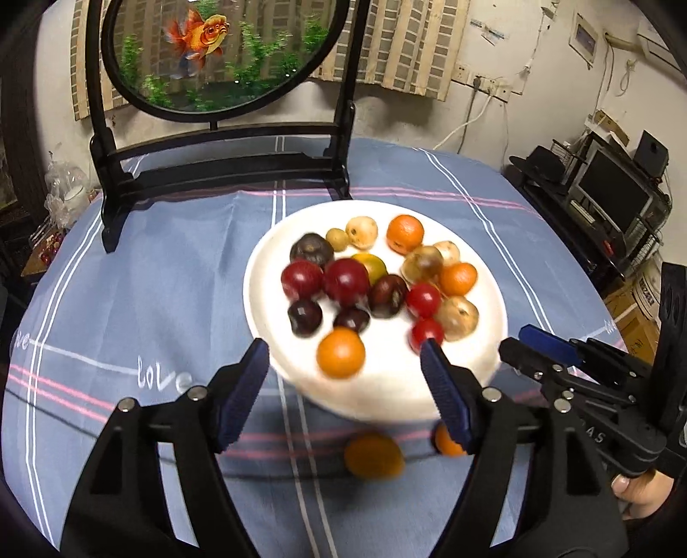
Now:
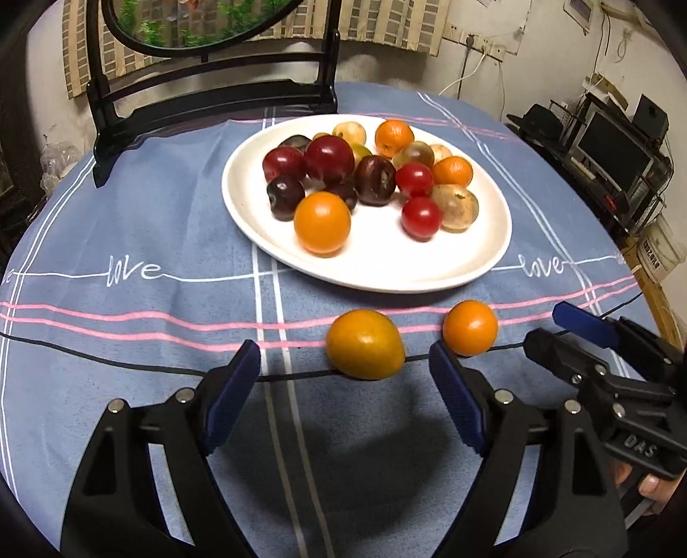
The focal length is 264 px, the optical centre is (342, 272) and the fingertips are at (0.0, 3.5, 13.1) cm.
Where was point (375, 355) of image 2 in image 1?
[382, 467]
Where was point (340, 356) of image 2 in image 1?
[357, 469]
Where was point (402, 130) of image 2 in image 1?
[413, 228]
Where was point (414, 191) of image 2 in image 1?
[423, 313]
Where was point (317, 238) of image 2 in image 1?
[336, 371]
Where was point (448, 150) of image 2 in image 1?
[456, 247]
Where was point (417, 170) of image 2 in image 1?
[426, 292]
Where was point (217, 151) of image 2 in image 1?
[230, 237]
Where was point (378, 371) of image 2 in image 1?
[384, 475]
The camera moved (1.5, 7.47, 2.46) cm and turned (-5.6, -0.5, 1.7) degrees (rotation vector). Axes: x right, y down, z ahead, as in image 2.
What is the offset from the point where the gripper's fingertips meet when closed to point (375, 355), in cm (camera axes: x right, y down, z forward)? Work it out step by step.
Match in image 1: (382, 467)
Lens distortion: too large to triangulate
Estimated depth ≈ 12.0 cm
Right of the camera = (x - centre x) × depth / focal length = (375 - 342) × 12.0 / 264 = 1.5 cm
Down from the camera = (y - centre y) × depth / focal length = (355 - 272) × 12.0 / 264 = 3.8 cm
Offset = (right, down, depth) - fingertips = (1.5, 3.8, 12.0) - (0.0, 3.5, 13.1) = (1.5, 0.3, -1.1) cm
Between the fingers? yes
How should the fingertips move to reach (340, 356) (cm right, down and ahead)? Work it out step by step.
Match in image 1: (357, 469)
Lens distortion: too large to triangulate
Estimated depth ≈ 12.4 cm
Right of the camera ≈ -0.1 cm
Down from the camera ≈ 4.1 cm
Offset = (right, down, depth) - fingertips = (-0.1, 4.1, 12.4) - (0.0, 3.5, 13.1) = (-0.1, 0.6, -0.7) cm
Between the fingers? yes
